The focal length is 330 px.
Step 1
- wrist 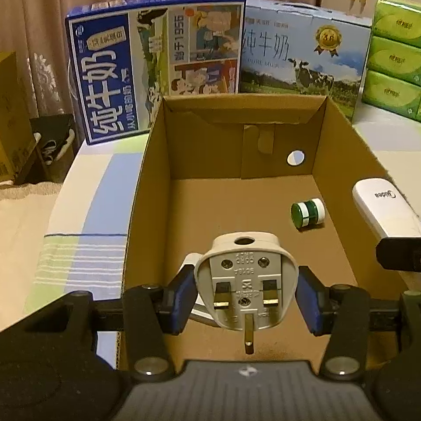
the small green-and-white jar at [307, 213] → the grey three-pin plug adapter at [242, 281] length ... 25.5 centimeters.
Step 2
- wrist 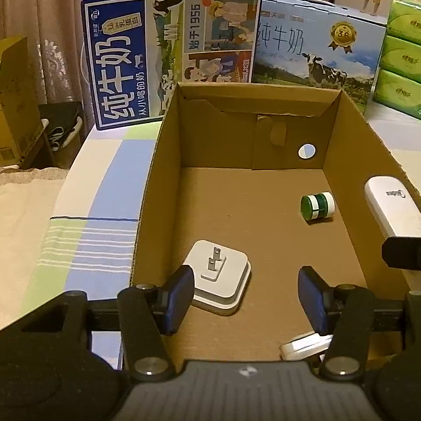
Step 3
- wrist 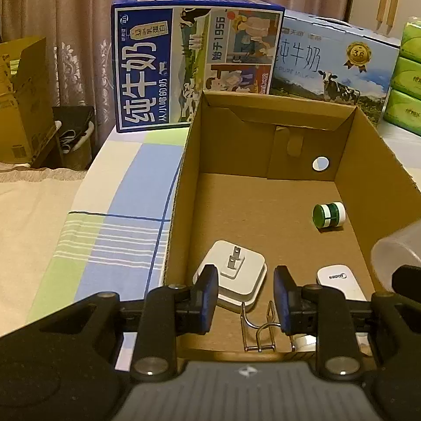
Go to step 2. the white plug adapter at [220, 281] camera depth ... 28.6 centimeters.
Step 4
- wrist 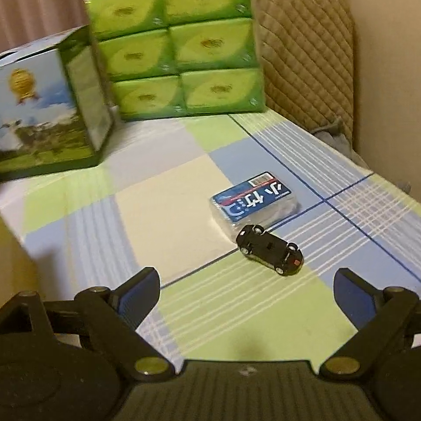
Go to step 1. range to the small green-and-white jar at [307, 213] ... 37.8 centimeters.
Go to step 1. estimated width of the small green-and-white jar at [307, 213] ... 4.2 centimeters.
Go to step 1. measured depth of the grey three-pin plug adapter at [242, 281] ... 13.4 centimeters.
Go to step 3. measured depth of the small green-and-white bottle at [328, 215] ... 39.1 centimeters.
